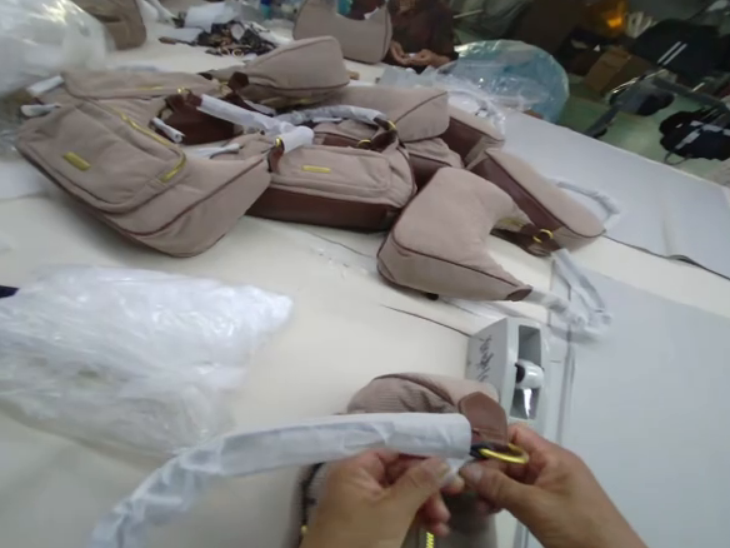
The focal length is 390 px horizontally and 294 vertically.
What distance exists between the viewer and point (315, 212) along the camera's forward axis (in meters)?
0.64

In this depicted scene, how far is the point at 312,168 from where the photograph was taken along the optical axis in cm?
58.6

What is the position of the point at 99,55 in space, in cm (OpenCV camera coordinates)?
(-55.7, -61.1, 80.6)

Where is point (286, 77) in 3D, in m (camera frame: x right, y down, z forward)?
(-0.142, -0.477, 0.688)

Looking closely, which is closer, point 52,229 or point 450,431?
point 450,431

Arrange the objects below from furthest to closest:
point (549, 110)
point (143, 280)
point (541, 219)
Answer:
point (549, 110) > point (541, 219) > point (143, 280)

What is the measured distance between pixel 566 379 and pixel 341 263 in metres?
0.40

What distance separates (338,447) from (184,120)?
2.374 feet

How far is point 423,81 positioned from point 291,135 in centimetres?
80.8

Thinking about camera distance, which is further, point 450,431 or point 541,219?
point 541,219

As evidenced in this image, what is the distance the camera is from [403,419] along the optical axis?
0.22 m

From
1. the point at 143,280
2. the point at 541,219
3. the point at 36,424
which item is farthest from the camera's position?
the point at 541,219

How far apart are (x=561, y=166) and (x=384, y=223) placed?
2.485ft

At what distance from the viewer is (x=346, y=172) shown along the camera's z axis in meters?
0.60

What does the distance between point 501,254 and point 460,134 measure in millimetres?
412

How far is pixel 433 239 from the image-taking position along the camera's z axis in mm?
524

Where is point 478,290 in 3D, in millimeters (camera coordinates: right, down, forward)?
(162, 28, 548)

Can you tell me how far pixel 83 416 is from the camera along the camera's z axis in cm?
39.6

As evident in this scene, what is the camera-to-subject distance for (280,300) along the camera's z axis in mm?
510

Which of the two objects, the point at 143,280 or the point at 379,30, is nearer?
the point at 143,280

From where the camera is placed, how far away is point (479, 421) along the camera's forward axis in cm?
26.4

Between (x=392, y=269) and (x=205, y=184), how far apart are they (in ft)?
0.95

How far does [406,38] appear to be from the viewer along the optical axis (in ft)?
4.71
